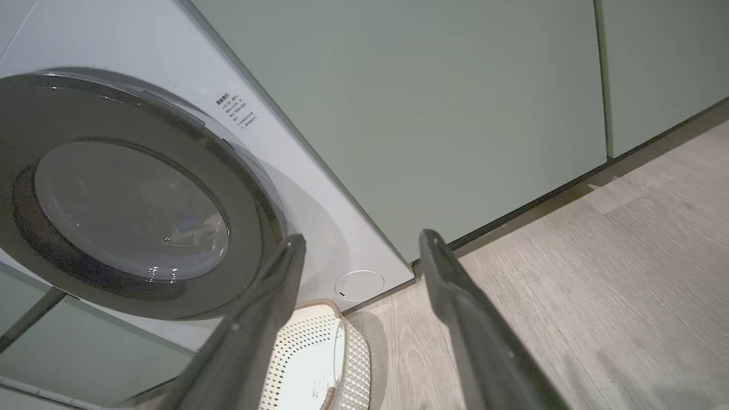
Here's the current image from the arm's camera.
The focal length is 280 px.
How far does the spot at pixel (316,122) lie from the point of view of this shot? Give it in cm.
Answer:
Roughly 39.2cm.
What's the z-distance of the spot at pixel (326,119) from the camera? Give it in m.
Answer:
Roughly 0.393m.
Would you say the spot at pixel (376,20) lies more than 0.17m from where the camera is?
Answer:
Yes.
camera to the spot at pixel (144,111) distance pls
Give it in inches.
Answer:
Roughly 12.9in.
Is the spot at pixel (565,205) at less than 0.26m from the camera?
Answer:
No.
